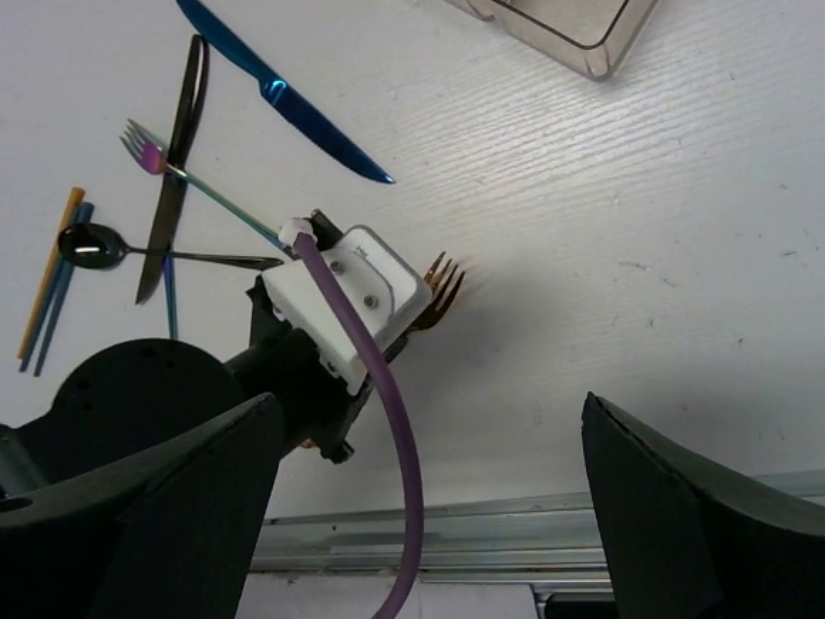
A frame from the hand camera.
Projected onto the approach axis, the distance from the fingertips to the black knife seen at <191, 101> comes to 13 inches.
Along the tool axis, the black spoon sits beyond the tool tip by 11 inches.
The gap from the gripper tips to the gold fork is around 9 inches.
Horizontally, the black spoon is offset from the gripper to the left.
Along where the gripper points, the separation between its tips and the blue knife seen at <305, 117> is 11 inches.
